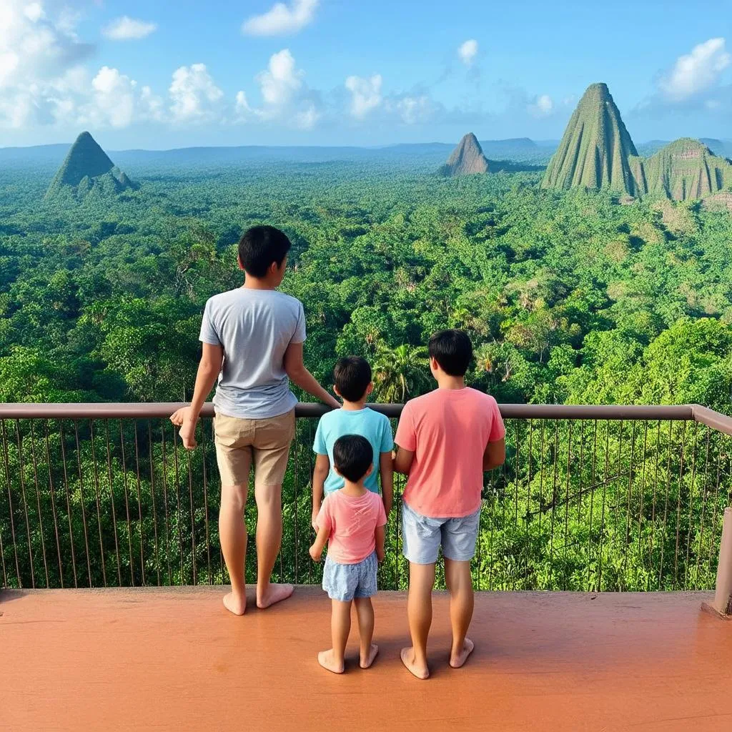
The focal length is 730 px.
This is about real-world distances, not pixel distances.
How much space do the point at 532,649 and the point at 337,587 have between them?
677 mm

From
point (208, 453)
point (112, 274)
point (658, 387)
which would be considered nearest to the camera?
point (208, 453)

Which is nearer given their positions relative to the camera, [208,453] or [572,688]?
[572,688]

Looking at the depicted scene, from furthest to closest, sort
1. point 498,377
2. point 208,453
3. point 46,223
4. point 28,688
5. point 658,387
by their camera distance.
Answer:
point 46,223, point 498,377, point 658,387, point 208,453, point 28,688

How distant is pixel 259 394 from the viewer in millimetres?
2217

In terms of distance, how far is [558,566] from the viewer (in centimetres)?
1352

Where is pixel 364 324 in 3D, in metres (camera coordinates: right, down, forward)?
(-0.06, -2.29, 39.94)

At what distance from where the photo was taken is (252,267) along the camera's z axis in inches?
83.1

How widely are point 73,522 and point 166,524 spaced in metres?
13.3

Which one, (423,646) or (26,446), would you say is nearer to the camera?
(423,646)

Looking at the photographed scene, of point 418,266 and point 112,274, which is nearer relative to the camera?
point 112,274

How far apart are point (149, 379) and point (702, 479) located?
58.3ft

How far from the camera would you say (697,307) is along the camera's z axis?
47719 millimetres

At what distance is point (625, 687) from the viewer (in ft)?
6.69

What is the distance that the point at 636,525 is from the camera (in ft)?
50.5

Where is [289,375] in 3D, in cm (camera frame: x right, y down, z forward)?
(-24, 3, 226)

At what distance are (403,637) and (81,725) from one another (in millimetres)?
943

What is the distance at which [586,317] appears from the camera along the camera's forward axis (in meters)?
43.3

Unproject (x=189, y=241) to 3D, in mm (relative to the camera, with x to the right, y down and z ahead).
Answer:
(-13840, -9758, 56938)

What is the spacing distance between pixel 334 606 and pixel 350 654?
213 mm

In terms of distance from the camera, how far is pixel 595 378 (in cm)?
3072

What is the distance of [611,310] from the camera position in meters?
44.2

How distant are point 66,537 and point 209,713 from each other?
14.0 metres
